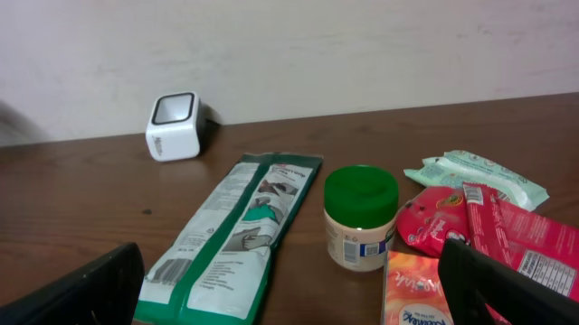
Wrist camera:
If the photo were rotated 360 degrees, which side would the package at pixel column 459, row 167 end up on, right or left? right
To slide the package toward the centre of the photo, which side of it should you push on, right or left? right
